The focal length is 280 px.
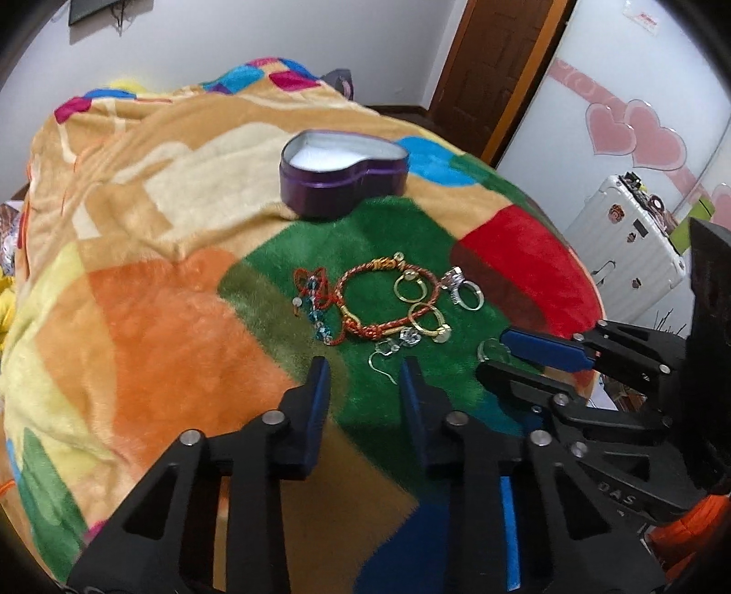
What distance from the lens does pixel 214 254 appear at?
0.520 feet

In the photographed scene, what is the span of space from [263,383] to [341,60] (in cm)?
181.2

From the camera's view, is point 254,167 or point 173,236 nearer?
point 173,236

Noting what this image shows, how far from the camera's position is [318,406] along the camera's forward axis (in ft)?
0.287

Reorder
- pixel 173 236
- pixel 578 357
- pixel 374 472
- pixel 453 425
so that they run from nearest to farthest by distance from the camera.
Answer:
pixel 453 425 < pixel 374 472 < pixel 578 357 < pixel 173 236

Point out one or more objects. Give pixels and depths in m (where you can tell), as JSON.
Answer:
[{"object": "wooden door", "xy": [494, 69], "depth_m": 1.238}, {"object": "white suitcase", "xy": [631, 247]}, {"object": "silver stone ring", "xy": [466, 293]}, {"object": "open purple heart-shaped tin", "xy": [344, 176], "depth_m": 0.167}, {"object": "red braided bracelet", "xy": [384, 302]}]

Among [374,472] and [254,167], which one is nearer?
[374,472]

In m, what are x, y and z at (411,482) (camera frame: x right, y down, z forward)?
(0.018, 0.076, 0.094)

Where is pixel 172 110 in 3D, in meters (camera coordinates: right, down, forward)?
(-0.234, -0.222, 0.222)

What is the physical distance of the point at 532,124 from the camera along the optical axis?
83.7 cm

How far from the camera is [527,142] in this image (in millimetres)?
903

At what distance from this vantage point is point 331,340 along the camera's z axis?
0.134 meters

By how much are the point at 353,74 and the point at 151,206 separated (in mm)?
1769

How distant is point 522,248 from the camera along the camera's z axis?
199 mm

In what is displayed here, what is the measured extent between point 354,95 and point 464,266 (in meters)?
1.870

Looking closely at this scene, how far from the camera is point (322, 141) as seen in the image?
0.219 meters

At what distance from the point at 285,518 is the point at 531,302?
19.0 cm

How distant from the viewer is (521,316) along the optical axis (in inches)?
6.49
